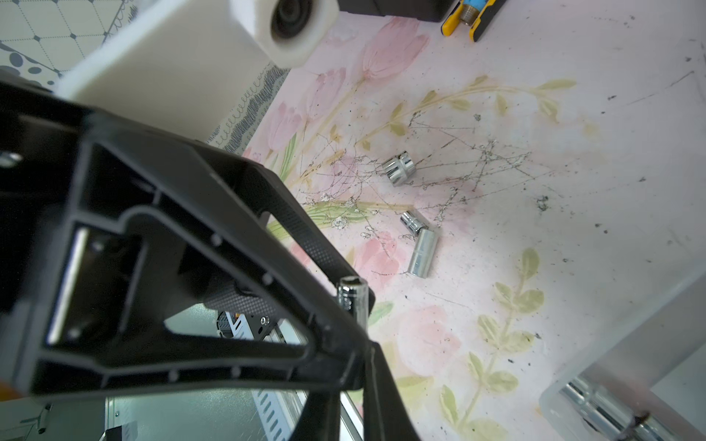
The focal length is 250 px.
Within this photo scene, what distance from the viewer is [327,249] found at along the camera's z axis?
0.107 meters

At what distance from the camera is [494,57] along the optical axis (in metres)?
0.283

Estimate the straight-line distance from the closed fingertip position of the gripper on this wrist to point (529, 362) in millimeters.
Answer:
187

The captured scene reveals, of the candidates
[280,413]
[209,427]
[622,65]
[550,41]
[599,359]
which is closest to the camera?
[599,359]

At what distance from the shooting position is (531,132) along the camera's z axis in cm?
24.2

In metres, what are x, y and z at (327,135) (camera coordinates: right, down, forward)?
(-0.038, -0.125, 0.415)

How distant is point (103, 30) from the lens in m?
0.393

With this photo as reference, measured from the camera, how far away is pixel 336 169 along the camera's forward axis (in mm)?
382

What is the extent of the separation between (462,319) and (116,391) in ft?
0.798

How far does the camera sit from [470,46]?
11.98 inches

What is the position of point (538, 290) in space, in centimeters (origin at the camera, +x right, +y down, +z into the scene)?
(15.9, 5.9, 20.7)

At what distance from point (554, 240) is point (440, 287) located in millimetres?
104

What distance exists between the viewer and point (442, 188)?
278 millimetres

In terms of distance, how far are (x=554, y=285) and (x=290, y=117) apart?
47.0cm

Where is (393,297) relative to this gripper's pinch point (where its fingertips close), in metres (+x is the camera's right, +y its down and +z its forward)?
(0.049, 0.035, 0.182)

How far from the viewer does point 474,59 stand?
298 mm

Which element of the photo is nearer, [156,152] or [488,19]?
[156,152]

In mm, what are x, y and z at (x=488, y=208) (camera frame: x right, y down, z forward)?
(138, -6, 245)

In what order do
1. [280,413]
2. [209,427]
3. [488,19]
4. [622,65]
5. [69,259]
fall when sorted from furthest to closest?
[209,427] → [280,413] → [488,19] → [622,65] → [69,259]

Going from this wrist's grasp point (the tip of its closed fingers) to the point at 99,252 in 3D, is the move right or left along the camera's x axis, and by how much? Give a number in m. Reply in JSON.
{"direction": "left", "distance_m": 0.061}

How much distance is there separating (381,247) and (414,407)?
0.152 meters

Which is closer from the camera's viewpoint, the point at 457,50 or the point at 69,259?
the point at 69,259

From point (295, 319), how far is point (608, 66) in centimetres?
32.7

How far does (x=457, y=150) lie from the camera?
0.279 metres

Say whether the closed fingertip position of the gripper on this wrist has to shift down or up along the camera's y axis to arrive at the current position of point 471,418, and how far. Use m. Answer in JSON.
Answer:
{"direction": "down", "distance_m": 0.110}

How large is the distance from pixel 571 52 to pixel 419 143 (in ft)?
0.524

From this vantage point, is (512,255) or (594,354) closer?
(594,354)
